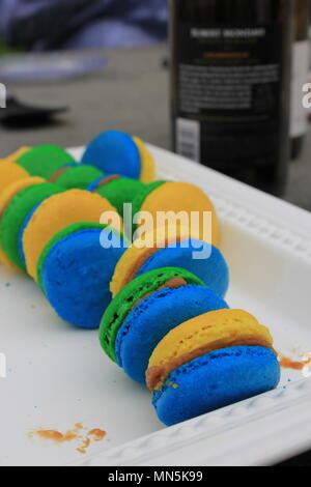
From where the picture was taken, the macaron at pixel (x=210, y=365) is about 39 centimetres away.
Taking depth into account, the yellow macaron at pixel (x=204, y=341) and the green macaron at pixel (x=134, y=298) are 4 centimetres apart.
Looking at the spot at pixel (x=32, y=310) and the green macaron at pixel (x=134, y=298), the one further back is the spot at pixel (x=32, y=310).
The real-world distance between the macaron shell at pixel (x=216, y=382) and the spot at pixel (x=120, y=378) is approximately 6 centimetres.
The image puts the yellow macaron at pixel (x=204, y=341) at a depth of 39 centimetres.
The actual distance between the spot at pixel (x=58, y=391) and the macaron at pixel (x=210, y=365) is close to 7 centimetres.
